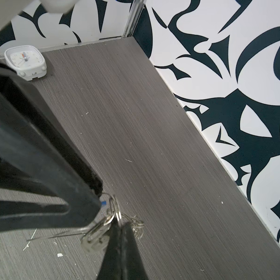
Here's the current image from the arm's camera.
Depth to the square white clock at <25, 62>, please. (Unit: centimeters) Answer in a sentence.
The camera is separated from the square white clock at <25, 62> by 40.1 cm.

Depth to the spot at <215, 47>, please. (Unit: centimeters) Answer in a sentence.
The camera is separated from the spot at <215, 47> by 54.4 cm.

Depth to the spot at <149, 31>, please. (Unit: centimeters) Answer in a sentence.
The camera is separated from the spot at <149, 31> by 68.5 cm.

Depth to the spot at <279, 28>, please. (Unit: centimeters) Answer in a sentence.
The camera is separated from the spot at <279, 28> by 43.7 cm.

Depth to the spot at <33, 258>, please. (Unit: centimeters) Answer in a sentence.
The camera is separated from the spot at <33, 258> by 29.4 cm.

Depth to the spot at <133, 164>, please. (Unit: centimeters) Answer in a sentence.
The camera is separated from the spot at <133, 164> by 47.5 cm.

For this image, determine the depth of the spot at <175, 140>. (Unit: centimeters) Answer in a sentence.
The picture puts the spot at <175, 140> at a depth of 58.8 cm.

